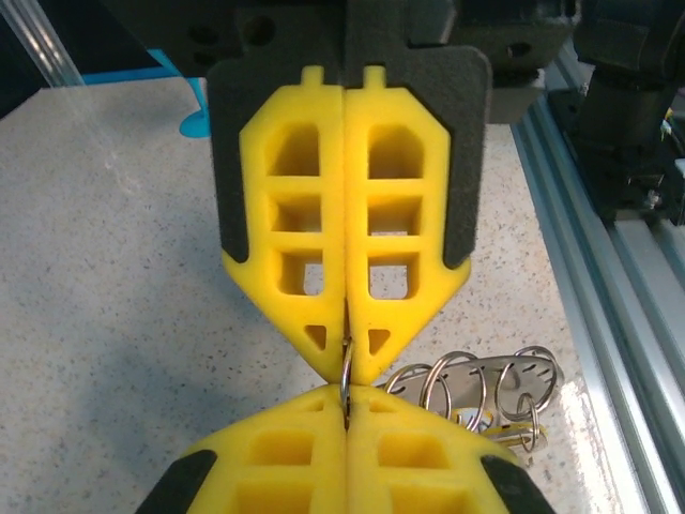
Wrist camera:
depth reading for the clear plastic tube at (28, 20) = 25.2 inches.
